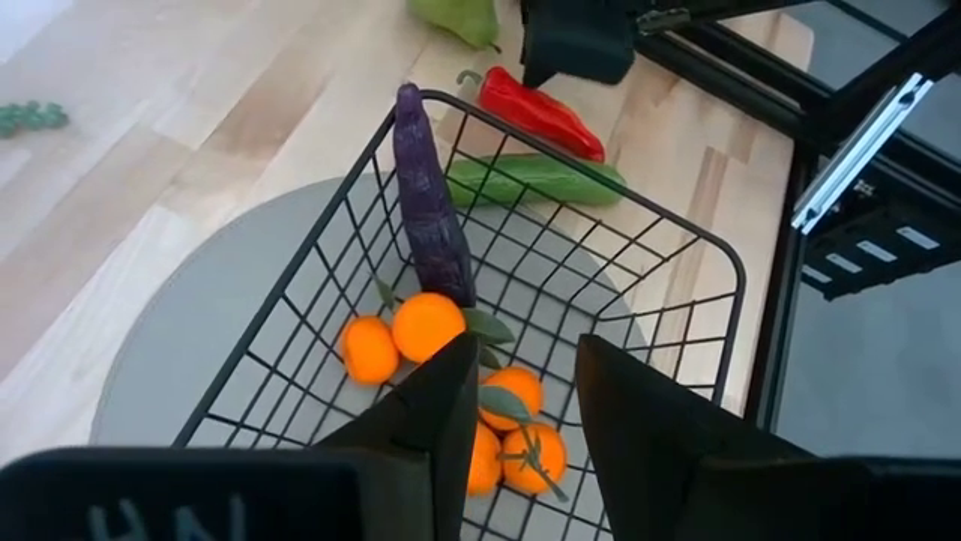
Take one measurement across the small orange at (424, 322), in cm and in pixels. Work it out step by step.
Real size: about 4.5 cm
Opposite edges: (395, 345), (452, 302)
Size in pixels = sqrt((452 - 395)^2 + (345 - 302)^2) = 71 px
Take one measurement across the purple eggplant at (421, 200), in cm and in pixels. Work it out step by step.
Real size: about 3.0 cm
Opposite edges: (401, 207), (447, 193)
Size in pixels = sqrt((447 - 401)^2 + (207 - 193)^2) = 48 px
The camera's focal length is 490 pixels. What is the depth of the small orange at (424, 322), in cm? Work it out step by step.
Distance = focal length * real size / size in pixels = 490 * 4.5 / 71 = 31.1 cm
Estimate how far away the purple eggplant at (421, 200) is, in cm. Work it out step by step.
Distance = focal length * real size / size in pixels = 490 * 3.0 / 48 = 30.6 cm
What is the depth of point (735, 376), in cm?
42.2
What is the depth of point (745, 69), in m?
0.521
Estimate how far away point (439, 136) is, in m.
0.424
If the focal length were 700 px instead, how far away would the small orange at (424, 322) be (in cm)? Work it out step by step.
Distance = focal length * real size / size in pixels = 700 * 4.5 / 71 = 44.4 cm
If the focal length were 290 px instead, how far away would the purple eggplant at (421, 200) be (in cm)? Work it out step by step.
Distance = focal length * real size / size in pixels = 290 * 3.0 / 48 = 18.1 cm
